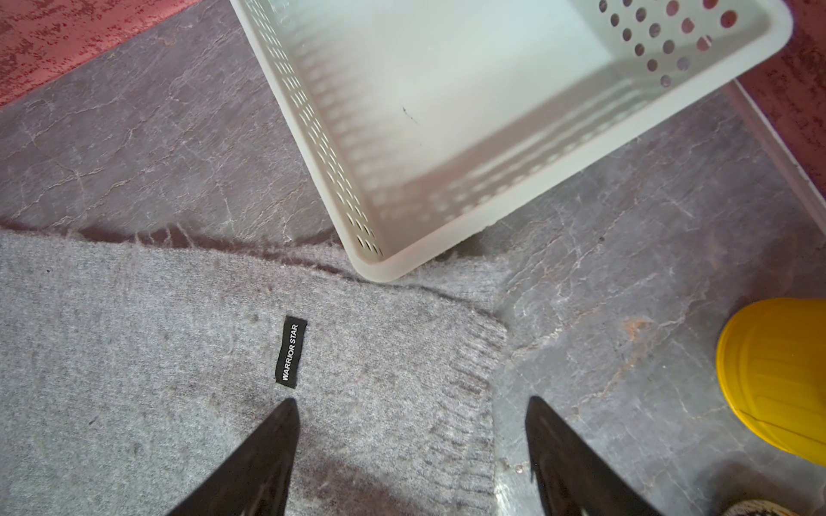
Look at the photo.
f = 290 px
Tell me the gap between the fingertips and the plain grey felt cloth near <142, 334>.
29.4cm
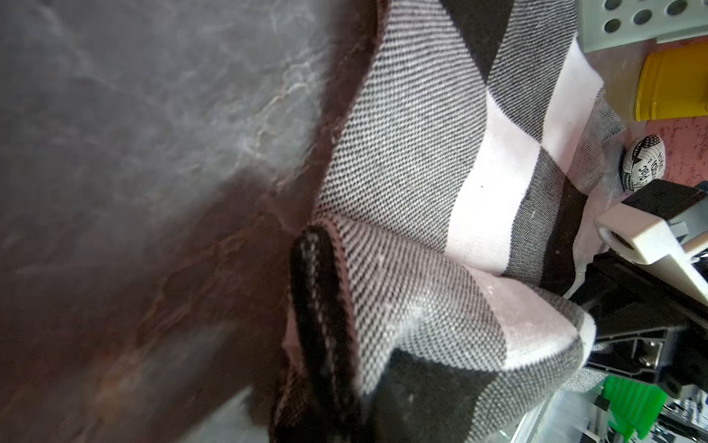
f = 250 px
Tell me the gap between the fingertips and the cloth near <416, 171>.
7.4cm
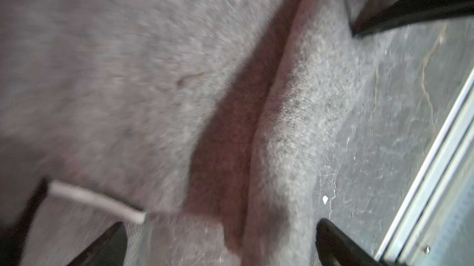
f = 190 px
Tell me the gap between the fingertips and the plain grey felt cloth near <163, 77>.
10.6cm
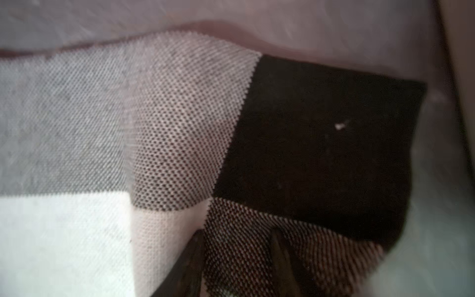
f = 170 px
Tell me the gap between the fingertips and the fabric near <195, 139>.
5.9cm
